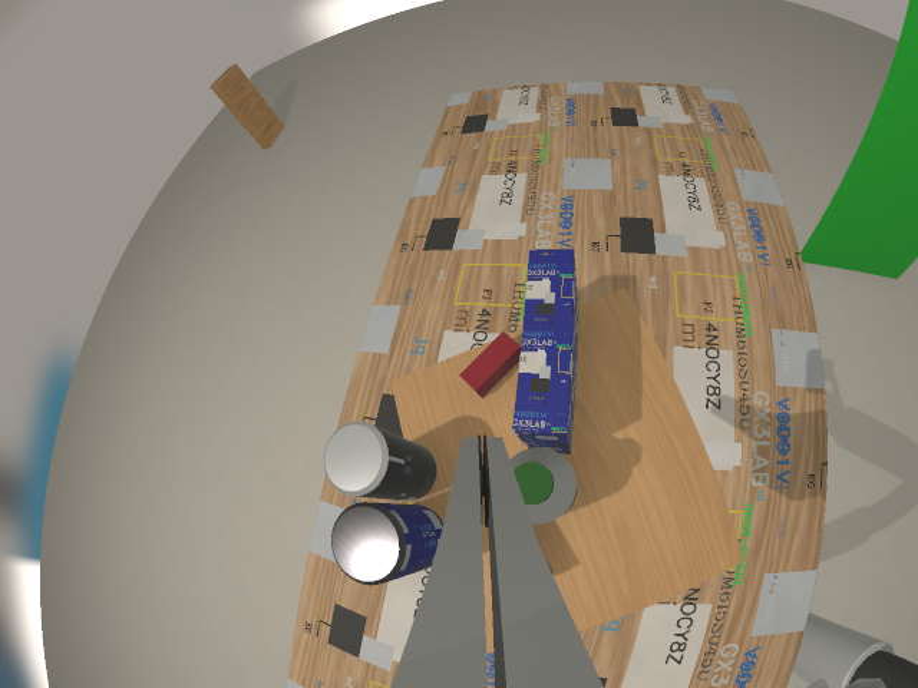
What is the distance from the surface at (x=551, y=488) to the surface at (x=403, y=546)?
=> Around 13.1 centimetres.
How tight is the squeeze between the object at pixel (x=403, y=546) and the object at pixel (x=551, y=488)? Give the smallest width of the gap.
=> Around 8.2 centimetres.
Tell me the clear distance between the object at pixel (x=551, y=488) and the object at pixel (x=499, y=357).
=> Around 9.1 centimetres.
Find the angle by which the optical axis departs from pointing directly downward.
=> Around 29°.
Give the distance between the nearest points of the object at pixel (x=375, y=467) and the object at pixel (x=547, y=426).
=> Around 10.4 centimetres.
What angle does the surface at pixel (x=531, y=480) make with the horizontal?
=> Around 0°.
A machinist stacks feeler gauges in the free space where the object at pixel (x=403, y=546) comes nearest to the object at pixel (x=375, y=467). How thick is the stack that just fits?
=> Around 0.4 centimetres.
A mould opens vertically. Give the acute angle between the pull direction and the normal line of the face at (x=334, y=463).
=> Around 0°.
